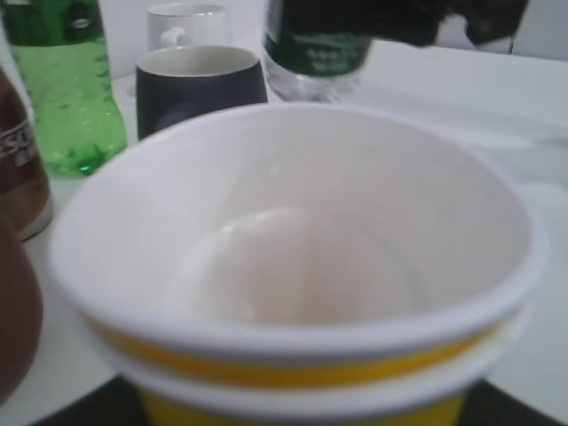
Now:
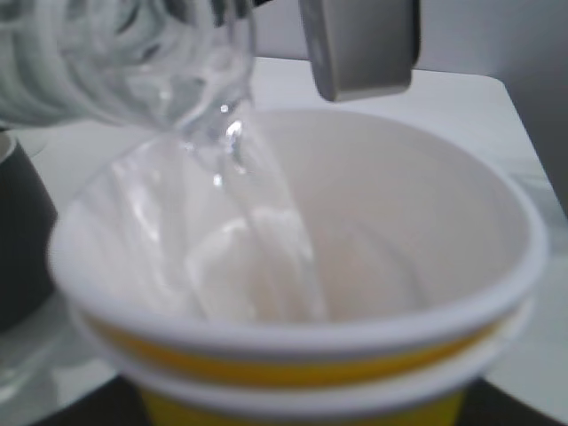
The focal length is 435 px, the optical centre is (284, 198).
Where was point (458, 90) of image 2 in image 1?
out of view
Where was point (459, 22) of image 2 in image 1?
out of view
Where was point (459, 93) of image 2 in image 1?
out of view
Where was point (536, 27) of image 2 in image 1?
out of view
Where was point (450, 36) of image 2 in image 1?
out of view
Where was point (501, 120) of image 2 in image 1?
out of view
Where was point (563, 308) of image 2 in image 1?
out of view
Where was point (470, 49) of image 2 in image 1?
out of view
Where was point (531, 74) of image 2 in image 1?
out of view
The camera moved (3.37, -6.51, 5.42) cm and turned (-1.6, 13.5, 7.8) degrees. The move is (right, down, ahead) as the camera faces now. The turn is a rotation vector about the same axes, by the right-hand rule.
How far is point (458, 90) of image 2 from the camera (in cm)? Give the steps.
Match in image 1: out of view, so can't triangulate
Depth ≈ 51.6 cm
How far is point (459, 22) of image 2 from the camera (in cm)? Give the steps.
Match in image 1: out of view, so can't triangulate
Depth ≈ 53.4 cm
